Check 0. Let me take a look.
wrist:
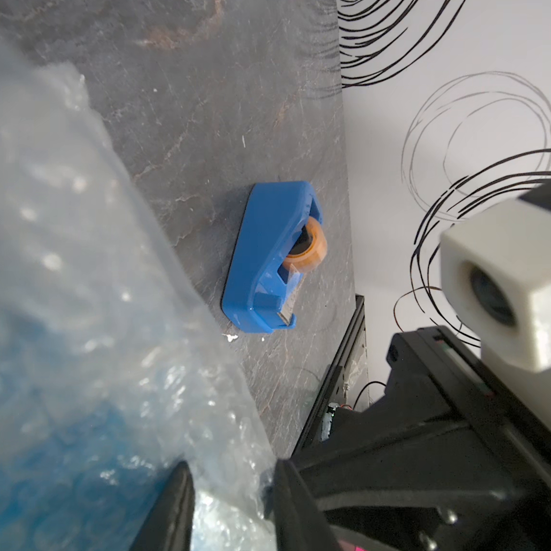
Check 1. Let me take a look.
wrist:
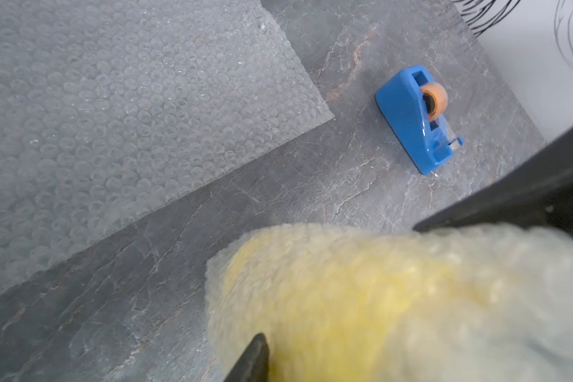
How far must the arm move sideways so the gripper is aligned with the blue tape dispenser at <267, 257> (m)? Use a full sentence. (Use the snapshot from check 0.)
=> The left/right gap between the gripper fingers and the blue tape dispenser at <267, 257> measures 0.027 meters to the right.
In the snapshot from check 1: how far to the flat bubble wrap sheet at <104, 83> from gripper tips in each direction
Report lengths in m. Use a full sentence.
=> My fingers reach the flat bubble wrap sheet at <104, 83> once I move 0.169 meters to the left, 0.056 meters up and 0.159 meters forward.
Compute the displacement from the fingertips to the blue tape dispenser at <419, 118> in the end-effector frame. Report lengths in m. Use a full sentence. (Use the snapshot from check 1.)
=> To bring the fingertips to the blue tape dispenser at <419, 118>, the gripper must move 0.107 meters to the right, 0.006 meters up and 0.257 meters forward.
